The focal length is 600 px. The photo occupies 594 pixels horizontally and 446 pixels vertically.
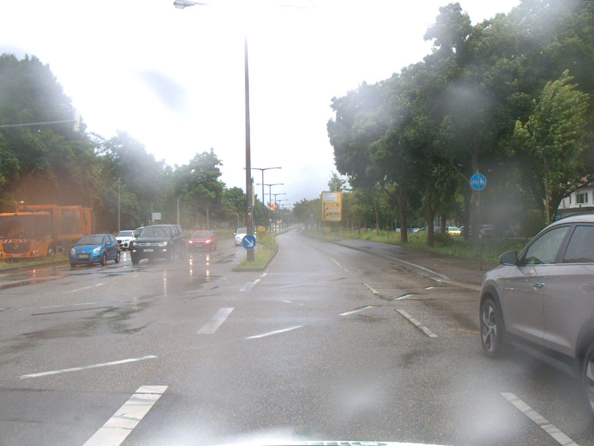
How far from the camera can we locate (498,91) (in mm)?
27620

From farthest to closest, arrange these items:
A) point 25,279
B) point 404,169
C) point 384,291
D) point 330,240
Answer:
point 330,240
point 404,169
point 25,279
point 384,291

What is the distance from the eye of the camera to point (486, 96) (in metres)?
27.3

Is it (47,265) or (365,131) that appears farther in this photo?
(365,131)

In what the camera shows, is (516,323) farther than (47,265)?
No

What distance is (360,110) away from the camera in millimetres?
47829

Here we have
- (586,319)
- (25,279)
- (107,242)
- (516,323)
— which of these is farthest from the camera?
(25,279)

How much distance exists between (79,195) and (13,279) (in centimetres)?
4058

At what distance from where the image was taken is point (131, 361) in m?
6.81

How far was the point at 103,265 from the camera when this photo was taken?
2828 cm

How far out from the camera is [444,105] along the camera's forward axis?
28963 millimetres

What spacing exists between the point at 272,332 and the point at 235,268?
49.2ft

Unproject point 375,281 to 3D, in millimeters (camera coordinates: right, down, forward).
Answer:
(2361, 1676, 17969)

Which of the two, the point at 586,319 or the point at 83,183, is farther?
the point at 83,183

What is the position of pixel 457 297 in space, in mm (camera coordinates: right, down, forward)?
(3702, 1622, 13750)

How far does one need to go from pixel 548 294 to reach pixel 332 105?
46720 mm

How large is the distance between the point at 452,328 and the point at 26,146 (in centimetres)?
6483

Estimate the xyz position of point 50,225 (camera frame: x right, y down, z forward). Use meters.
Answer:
(-14.88, 0.13, 36.47)

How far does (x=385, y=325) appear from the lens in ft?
31.0

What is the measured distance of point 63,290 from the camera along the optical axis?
51.9 ft

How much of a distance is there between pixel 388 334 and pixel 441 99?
72.5 feet

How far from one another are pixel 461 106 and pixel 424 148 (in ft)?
9.41

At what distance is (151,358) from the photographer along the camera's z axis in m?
7.09
